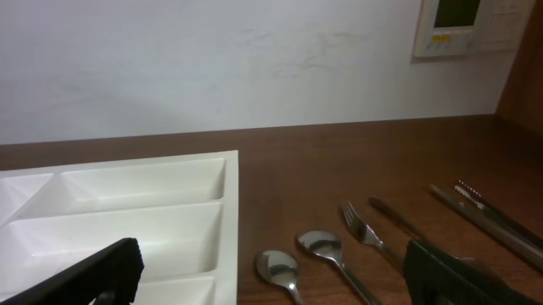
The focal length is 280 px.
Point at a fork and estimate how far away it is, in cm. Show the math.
Pixel: (362, 233)
Edge pixels: (343, 210), (401, 274)
Size in pixels = √((401 − 343)² + (274 − 210)²) = 86 px
Real size ≈ 10.2 cm
Distance from the camera = focal length × real size / size in pixels = 280 × 10.2 / 86 = 33.2 cm
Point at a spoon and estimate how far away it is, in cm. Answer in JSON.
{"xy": [276, 263], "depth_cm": 29.7}
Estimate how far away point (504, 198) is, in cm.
37.6
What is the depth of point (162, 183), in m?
0.416
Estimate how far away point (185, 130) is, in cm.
62.0
